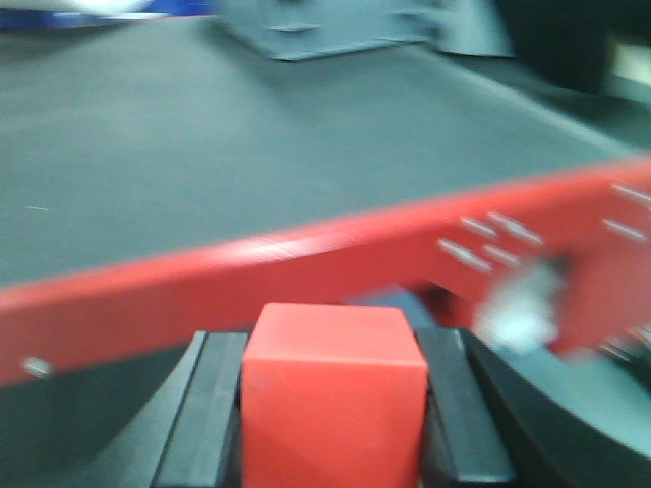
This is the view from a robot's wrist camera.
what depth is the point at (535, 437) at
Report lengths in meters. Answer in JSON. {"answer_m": 0.07}
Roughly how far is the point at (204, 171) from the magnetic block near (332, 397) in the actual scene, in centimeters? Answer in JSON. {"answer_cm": 58}
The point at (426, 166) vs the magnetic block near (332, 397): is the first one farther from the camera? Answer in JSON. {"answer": true}
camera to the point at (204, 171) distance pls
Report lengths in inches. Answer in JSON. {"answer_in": 25}
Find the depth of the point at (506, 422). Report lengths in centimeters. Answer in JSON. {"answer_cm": 8}
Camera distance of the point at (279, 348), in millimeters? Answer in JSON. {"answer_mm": 94}
